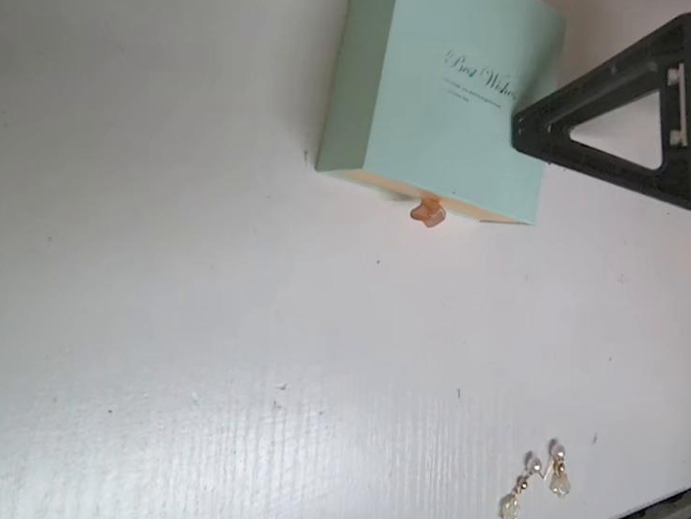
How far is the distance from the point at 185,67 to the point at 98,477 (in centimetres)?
12.8

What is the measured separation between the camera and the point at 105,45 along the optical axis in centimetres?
21.2

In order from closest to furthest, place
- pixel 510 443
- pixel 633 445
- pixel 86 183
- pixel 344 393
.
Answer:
pixel 86 183 < pixel 344 393 < pixel 510 443 < pixel 633 445

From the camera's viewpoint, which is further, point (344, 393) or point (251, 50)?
point (344, 393)

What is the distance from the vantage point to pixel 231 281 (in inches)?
9.43

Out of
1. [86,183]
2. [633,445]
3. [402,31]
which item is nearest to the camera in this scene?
[86,183]

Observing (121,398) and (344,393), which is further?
(344,393)

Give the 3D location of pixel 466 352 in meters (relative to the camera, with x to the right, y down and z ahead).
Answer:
(0.060, 0.041, 0.301)

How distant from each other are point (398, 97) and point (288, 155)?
46 millimetres

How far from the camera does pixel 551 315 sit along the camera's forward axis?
0.331m

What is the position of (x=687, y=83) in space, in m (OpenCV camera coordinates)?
(0.131, -0.063, 0.221)

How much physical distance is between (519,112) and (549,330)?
12.1 cm

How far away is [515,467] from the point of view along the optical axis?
32.4cm

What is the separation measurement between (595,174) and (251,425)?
16.7cm

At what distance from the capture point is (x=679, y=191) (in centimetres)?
23.2

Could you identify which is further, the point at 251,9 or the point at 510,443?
the point at 510,443

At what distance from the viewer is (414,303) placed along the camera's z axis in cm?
28.3

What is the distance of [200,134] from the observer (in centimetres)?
22.9

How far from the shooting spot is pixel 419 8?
24.0 centimetres

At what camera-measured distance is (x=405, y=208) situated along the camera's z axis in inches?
10.88

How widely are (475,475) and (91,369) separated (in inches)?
7.19

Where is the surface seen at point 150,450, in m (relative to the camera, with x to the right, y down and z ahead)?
(-0.063, 0.059, 0.231)

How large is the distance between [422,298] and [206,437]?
0.103 m
